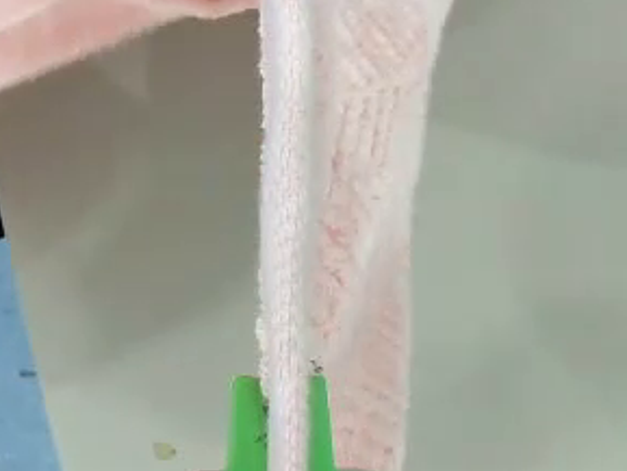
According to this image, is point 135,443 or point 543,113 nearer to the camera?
point 543,113

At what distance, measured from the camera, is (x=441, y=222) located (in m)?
0.502

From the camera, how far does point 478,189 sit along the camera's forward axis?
1.610 ft

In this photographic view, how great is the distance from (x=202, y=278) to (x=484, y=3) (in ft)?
0.876

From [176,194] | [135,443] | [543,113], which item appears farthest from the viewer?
[135,443]

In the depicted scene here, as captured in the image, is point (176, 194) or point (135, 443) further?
point (135, 443)

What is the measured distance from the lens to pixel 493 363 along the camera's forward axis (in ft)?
1.710

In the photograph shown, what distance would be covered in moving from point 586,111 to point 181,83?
10.36 inches

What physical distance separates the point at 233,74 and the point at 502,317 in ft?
0.782

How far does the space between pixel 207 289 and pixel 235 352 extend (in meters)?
0.050

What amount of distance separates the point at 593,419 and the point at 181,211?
0.322 metres

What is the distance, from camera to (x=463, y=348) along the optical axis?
1.716 feet

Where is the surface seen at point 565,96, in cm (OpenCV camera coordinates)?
(15.5, -8.4, 46.2)

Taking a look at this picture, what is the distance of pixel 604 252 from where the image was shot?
48.3 centimetres

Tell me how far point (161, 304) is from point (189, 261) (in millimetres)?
43

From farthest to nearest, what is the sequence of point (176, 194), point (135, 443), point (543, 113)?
point (135, 443)
point (176, 194)
point (543, 113)

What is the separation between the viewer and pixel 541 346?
20.08 inches

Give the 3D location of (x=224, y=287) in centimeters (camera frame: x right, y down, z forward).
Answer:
(-6.2, 3.7, 54.8)

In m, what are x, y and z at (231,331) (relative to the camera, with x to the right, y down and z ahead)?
(-0.058, 0.068, 0.556)

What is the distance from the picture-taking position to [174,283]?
55.6 centimetres

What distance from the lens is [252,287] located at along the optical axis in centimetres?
54.2

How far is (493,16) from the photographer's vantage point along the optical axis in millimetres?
458
